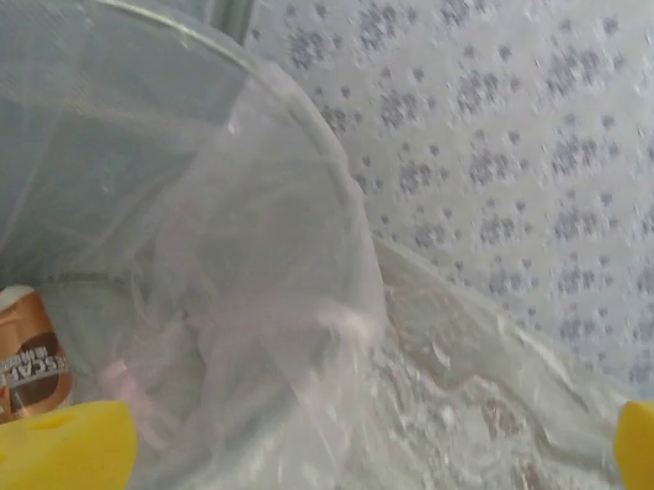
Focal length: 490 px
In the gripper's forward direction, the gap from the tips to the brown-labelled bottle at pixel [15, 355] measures 203 mm.
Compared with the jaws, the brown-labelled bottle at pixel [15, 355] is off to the left.
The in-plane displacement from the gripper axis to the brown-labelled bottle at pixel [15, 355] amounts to 255 mm left and 145 mm down.
